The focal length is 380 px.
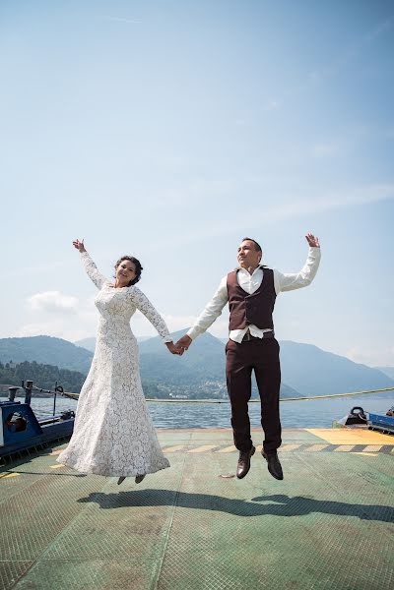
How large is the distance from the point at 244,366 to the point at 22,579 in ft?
7.82

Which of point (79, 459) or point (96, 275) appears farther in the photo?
point (96, 275)

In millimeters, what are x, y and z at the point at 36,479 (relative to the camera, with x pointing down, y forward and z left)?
(2084, 4273, 1806)

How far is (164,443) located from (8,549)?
4462mm

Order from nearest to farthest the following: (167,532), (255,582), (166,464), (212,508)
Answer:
(255,582) < (167,532) < (212,508) < (166,464)

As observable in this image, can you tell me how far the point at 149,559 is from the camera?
2281 mm

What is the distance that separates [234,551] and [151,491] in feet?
5.22

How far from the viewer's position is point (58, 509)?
3211 mm

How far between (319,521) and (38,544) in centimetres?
202

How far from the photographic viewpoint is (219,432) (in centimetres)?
790

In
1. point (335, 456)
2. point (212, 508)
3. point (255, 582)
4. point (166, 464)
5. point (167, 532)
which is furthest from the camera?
point (335, 456)

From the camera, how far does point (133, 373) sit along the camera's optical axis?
3.91 metres

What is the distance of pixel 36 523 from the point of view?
289cm

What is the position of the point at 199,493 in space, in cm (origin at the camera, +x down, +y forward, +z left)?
(192, 367, -2)

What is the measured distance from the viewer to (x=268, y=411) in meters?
3.79

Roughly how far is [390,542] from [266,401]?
1.53 m

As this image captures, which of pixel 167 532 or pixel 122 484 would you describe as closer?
pixel 167 532

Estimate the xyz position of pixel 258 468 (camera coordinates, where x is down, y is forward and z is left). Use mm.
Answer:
(2135, 4652, -756)

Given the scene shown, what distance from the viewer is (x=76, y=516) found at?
303cm

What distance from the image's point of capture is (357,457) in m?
5.21

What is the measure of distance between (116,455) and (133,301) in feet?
4.97

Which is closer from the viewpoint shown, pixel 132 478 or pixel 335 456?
pixel 132 478

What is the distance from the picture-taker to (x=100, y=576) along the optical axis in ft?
6.83
